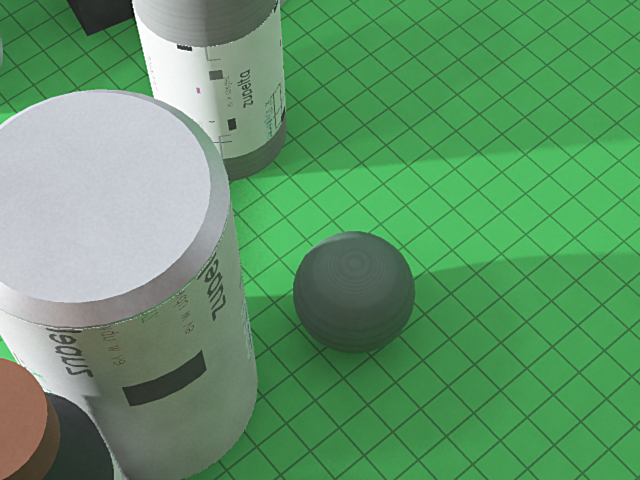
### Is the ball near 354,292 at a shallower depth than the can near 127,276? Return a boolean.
False

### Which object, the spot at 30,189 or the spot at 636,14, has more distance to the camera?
The spot at 636,14.

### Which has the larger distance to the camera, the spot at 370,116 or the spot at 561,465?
The spot at 370,116.

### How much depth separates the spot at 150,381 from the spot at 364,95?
Approximately 14.7 centimeters.

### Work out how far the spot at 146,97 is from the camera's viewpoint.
Approximately 27.1 centimeters.

